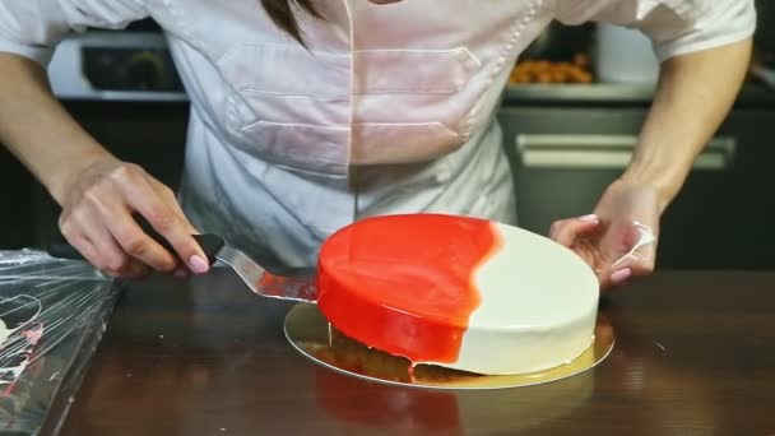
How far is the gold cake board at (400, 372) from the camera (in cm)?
69.2
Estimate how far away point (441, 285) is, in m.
0.695
